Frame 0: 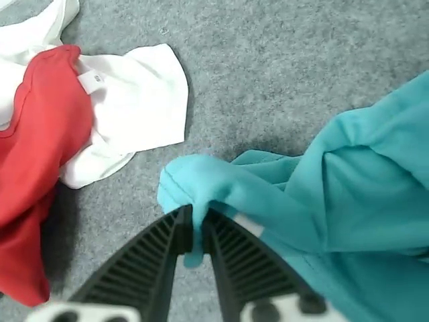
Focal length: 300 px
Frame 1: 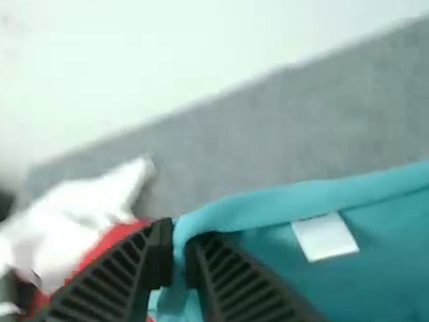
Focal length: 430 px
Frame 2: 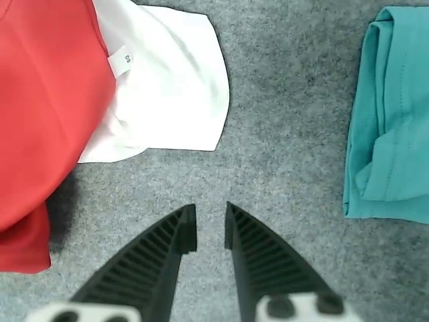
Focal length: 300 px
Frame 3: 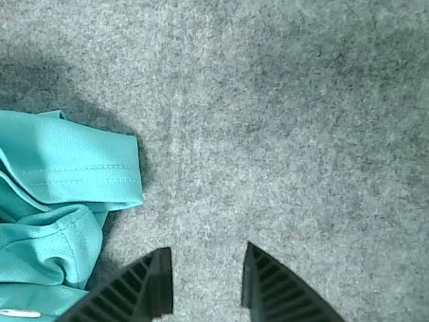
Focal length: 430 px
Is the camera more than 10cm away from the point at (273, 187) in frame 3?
Yes.

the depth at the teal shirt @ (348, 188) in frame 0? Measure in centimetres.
The depth is 14.0cm.

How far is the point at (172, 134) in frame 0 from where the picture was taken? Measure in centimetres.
It's roughly 22.0cm from the lens.

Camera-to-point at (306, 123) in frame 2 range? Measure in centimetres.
That's 21.8cm.

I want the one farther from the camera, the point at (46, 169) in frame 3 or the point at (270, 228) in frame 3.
It's the point at (270, 228) in frame 3.

